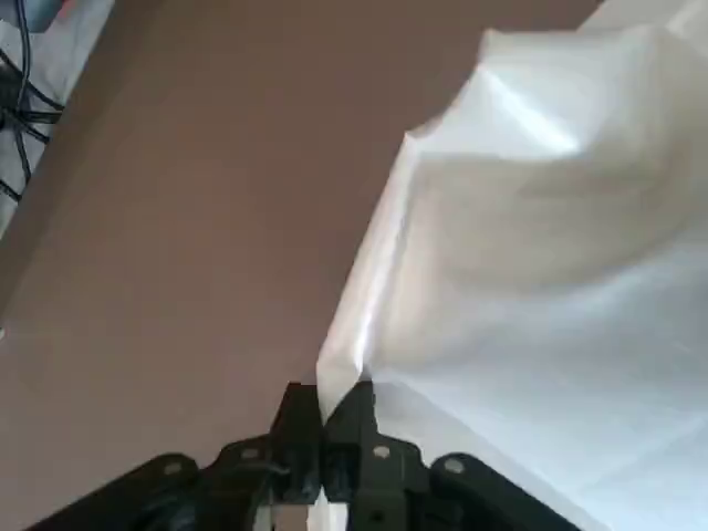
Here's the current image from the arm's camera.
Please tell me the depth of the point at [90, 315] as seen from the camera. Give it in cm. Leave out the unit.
29.2
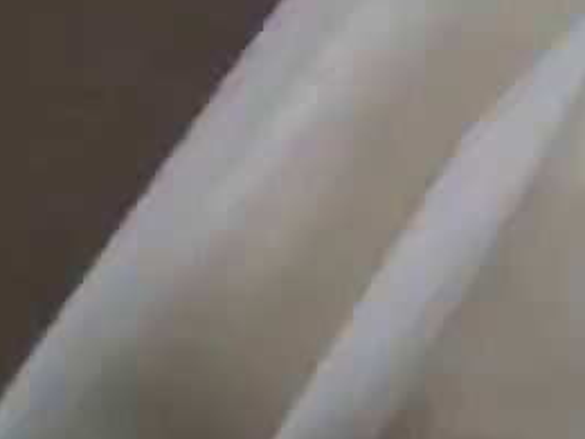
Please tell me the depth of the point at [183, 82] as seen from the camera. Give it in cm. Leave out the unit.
18.5
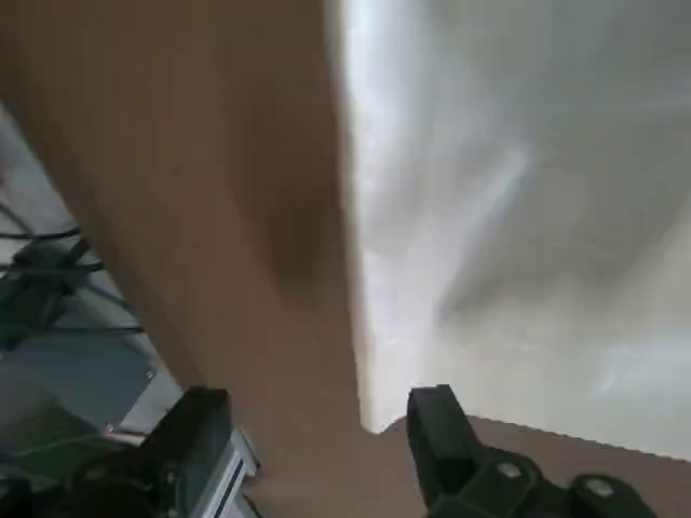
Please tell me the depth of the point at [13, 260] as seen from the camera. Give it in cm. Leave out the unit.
25.9
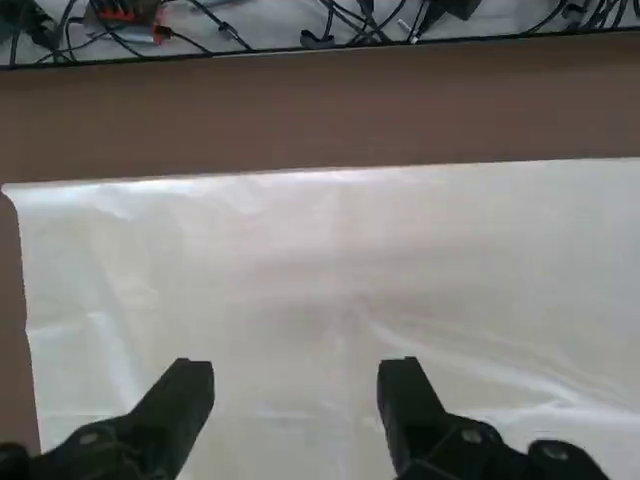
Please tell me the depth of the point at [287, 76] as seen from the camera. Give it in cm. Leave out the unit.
54.1
